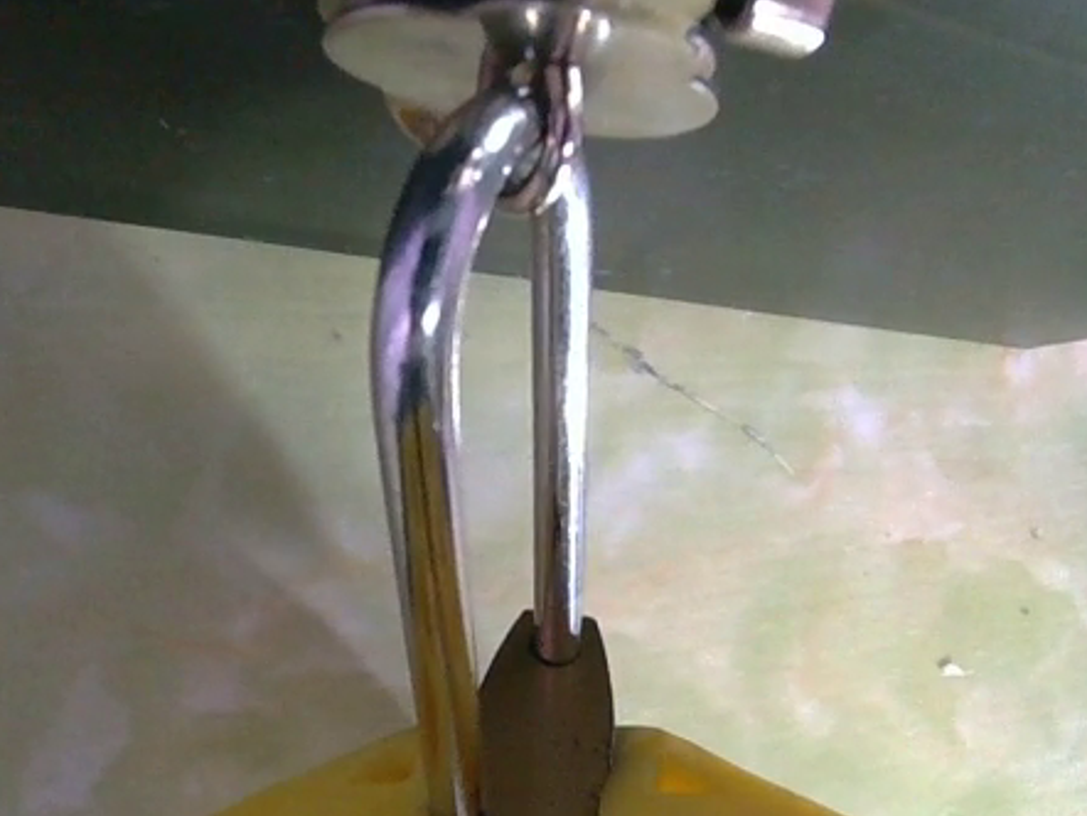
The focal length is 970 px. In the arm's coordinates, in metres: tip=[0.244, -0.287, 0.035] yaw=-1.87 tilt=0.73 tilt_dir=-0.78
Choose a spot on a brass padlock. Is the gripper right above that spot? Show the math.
Brass padlock: at (544, 731)
Spot straight below the gripper: (530, 724)
Error right in the picture ≈ -0.004 m
Error up in the picture ≈ 0.002 m
Picture right, in the arm's axes = (cos(yaw), sin(yaw)) = (cos(-1.87), sin(-1.87)) = (-0.295, -0.956)
Picture up, in the arm's axes = (-sin(yaw), cos(yaw)) = (0.956, -0.295)
Move = error right * picture right + error up * picture up = -0.004 * (-0.295, -0.956) + 0.002 * (0.956, -0.295) = (0.003, 0.003) m
New position = tip + move = (0.244, -0.287) + (0.003, 0.003) = (0.247, -0.284) m
Distance to move = sqrt(0.003^2 + 0.003^2) = 0.004 m
Lined up (within 0.02 m)? 0.004 < 0.02, so yes
